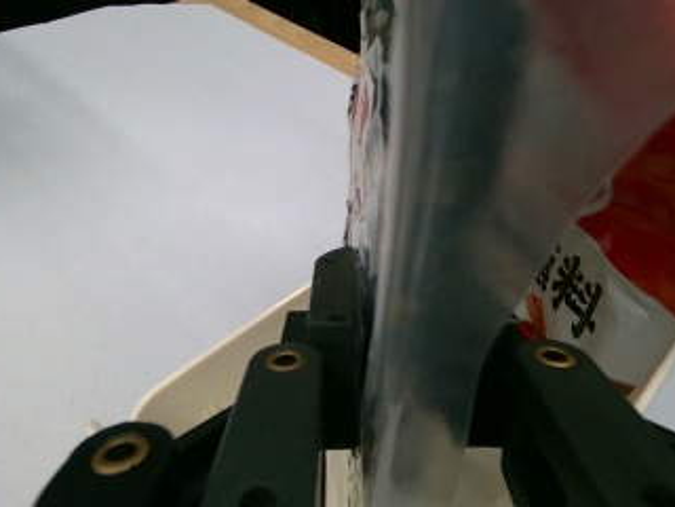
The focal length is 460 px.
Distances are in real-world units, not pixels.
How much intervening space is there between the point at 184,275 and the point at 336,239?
0.345ft

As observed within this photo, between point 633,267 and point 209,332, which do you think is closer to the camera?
point 633,267

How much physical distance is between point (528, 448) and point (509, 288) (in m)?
0.025

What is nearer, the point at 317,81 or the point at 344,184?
the point at 344,184

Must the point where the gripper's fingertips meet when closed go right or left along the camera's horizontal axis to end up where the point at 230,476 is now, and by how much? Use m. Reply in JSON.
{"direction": "left", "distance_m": 0.024}

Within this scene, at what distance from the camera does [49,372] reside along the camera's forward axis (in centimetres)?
25.6

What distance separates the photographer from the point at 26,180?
361 mm

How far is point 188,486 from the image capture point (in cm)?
6.3

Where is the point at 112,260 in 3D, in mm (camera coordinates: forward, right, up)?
(309, -149, -5)

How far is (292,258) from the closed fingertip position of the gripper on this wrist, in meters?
0.205

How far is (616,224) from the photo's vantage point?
0.471ft

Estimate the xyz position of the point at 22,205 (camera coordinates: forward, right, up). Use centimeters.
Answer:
(34.3, -23.2, 3.5)

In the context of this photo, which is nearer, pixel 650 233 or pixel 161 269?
pixel 650 233

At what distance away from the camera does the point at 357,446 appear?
8.1 cm

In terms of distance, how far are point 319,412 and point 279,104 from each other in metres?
0.424

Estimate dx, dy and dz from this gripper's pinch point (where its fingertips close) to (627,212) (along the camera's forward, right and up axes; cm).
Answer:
(2.6, 7.7, 1.9)

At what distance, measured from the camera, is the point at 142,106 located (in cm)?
43.7

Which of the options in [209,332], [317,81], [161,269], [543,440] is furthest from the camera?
[317,81]

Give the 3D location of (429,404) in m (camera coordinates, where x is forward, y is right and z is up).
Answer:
(0.071, 0.014, -0.023)

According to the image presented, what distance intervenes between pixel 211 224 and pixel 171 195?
0.159ft

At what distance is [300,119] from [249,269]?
18.7cm

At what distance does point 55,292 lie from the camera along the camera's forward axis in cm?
29.1

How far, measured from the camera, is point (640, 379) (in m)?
0.150

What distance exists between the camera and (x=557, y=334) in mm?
185

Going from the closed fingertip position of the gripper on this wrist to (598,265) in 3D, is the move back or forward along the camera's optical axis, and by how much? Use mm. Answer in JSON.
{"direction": "forward", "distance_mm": 44}

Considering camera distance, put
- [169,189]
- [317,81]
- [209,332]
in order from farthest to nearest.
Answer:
[317,81] > [169,189] > [209,332]

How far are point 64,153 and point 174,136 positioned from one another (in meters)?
0.088
